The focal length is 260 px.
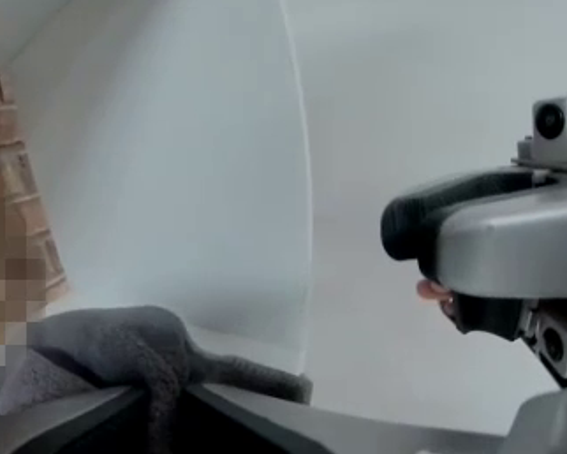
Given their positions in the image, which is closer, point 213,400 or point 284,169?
point 213,400

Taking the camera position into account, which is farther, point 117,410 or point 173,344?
point 173,344

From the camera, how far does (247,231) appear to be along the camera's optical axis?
13.8 centimetres

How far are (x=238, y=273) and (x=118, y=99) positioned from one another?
0.407ft

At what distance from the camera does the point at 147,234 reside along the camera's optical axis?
6.11 inches

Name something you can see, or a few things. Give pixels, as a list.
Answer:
- cloth (122, 354)

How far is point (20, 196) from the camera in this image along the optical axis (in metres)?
0.210

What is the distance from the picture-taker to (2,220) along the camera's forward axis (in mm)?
186

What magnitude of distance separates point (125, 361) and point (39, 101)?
0.205 metres

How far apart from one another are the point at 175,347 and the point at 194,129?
105mm

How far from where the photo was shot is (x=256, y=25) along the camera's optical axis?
0.105 m

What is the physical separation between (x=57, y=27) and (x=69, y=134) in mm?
79

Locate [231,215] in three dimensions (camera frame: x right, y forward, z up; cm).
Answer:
(-2.6, 13.8, 0.6)

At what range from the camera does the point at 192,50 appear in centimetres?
11.3

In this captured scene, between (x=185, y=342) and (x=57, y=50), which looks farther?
(x=57, y=50)

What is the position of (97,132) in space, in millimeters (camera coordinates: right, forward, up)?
(-111, 137, 65)

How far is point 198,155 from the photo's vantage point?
0.429 feet

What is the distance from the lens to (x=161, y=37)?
0.367ft
